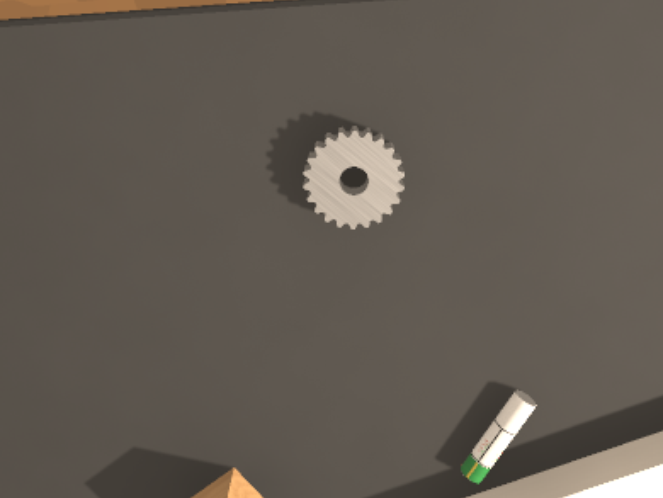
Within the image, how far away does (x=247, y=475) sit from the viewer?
367 millimetres

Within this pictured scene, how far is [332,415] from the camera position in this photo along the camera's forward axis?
0.356 metres

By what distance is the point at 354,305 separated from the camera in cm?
33.9

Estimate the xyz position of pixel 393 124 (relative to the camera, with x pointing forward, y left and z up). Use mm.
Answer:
(313, -24, 49)

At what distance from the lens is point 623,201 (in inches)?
12.67

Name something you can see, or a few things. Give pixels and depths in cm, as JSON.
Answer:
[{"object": "battery", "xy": [498, 435], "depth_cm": 34.7}, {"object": "gear", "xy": [364, 196], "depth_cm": 31.2}]

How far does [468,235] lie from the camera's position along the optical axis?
0.328m

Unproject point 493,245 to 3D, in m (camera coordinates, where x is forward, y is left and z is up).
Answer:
(0.329, -0.066, 0.001)

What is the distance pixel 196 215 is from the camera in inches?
12.85

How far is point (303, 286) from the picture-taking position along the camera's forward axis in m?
0.336

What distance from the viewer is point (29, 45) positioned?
305 millimetres
